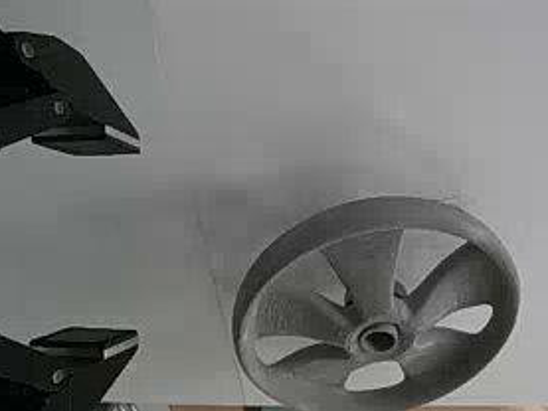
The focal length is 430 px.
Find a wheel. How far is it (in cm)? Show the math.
Location: (374, 261)
Edge pixels: (234, 307), (517, 307)
Span in pixels = 517 - 234 = 283 px
Actual span: about 26.8 cm
Distance = focal length * actual span / span in pixels = 430 * 26.8 / 283 = 40.7 cm
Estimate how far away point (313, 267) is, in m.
0.52
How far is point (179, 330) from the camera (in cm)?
59.4
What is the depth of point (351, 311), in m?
0.42
